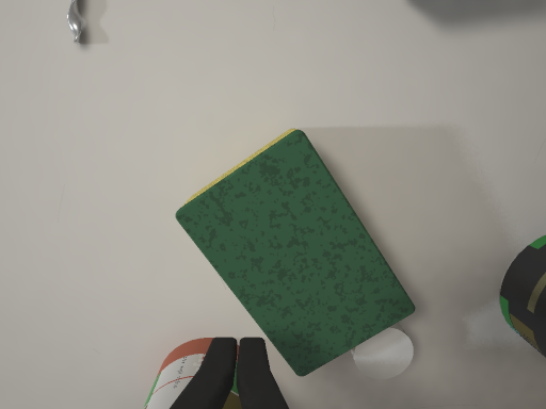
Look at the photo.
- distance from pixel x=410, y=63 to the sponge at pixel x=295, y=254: 11.3cm
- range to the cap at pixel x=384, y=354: 19.6cm
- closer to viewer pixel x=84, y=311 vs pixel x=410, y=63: pixel x=410, y=63
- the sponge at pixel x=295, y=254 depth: 16.1cm
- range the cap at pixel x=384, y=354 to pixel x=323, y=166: 11.7cm
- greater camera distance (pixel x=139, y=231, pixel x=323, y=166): pixel x=139, y=231
